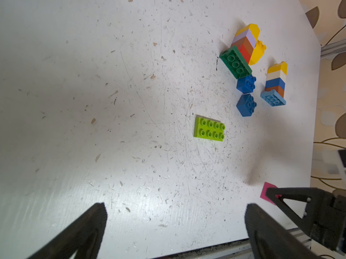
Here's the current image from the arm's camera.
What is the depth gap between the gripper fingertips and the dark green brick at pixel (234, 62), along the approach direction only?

About 23.5 centimeters

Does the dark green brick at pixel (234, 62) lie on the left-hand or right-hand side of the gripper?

Right

